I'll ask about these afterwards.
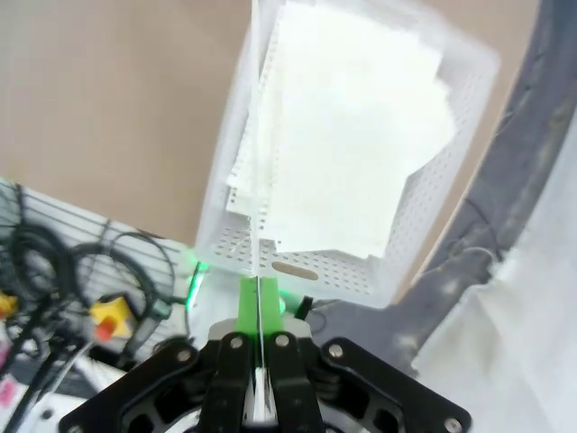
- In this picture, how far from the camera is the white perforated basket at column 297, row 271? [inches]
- Roughly 13.6 inches from the viewpoint.
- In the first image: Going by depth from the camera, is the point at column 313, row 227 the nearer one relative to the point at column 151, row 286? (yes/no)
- Yes
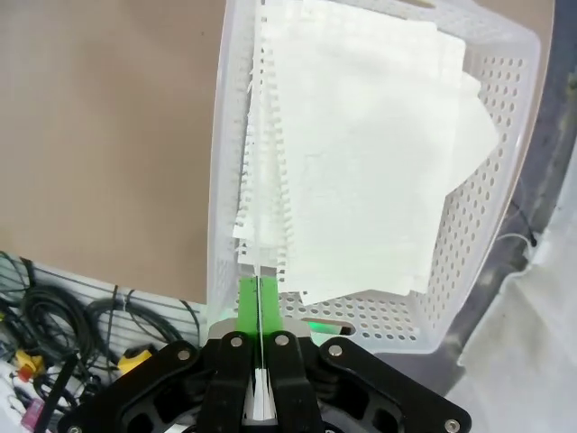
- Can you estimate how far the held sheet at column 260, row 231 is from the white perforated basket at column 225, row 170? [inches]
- Estimated: 3.3 inches.
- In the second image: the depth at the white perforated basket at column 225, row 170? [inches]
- Looks like 8.7 inches.
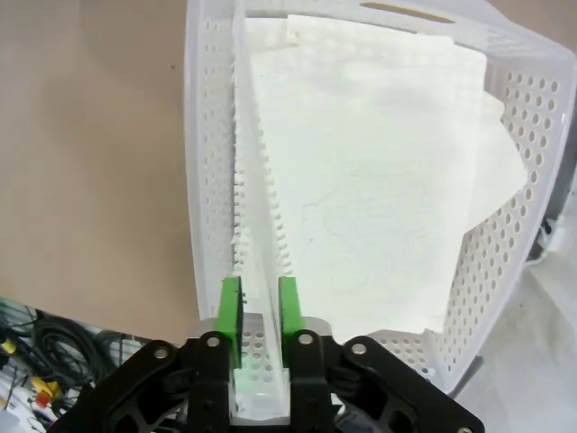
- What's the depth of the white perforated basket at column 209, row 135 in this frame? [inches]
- About 6.7 inches from the camera.
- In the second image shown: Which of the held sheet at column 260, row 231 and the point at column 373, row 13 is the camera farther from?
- The more distant is the held sheet at column 260, row 231.
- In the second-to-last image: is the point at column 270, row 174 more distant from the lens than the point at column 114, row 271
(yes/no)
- No
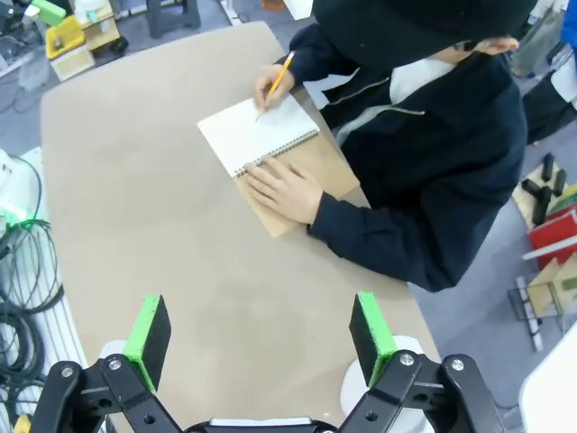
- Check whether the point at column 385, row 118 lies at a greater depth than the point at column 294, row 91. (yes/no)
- No
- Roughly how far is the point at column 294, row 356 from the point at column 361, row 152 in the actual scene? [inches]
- About 16.2 inches.
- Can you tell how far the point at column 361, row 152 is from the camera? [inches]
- It's roughly 25.3 inches from the lens.
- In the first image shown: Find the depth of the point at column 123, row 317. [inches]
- I'd estimate 23.3 inches.
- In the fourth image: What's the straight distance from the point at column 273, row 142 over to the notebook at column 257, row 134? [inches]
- Just about 1.4 inches.
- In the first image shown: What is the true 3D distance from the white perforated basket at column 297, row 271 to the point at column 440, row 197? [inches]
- roughly 6.5 inches
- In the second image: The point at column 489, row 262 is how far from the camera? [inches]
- It's 51.2 inches away.
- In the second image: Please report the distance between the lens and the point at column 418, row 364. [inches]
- I'd estimate 62.1 inches.
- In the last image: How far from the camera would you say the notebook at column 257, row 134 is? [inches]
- It's about 24.6 inches away.
